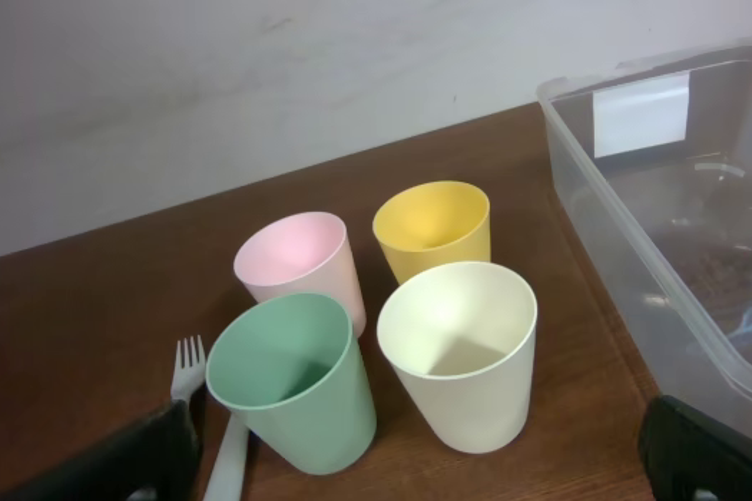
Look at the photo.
Viewing the camera frame through a mirror by mistake, on which side of the gripper would the pink cup at (294, 259) seem to be, right or left?
1. left
2. right
Answer:
2
Which gripper side, right or left, should face the green cup at (287, 378) for a sideways push, as the camera sees it?
1. right
2. left
Answer:
2
From the camera's angle, does the yellow cup at (430, 226) head right if it's pushed away from the green cup at (287, 378)?
1. no
2. yes
Answer:
2
Would shifting the pink cup at (294, 259) a little to the right in the picture bring it closer to the yellow cup at (430, 226) there?
1. no
2. yes
Answer:
2
